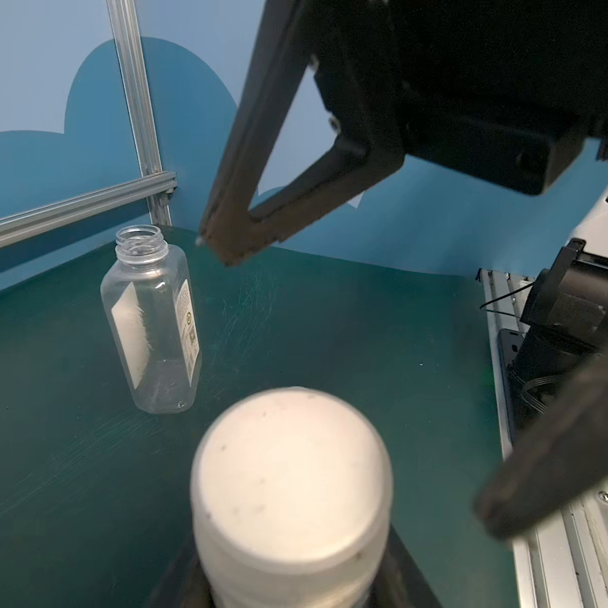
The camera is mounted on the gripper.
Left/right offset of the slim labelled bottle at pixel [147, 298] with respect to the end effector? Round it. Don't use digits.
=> left by twelve centimetres
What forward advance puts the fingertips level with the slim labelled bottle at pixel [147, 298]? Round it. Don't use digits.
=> eighteen centimetres
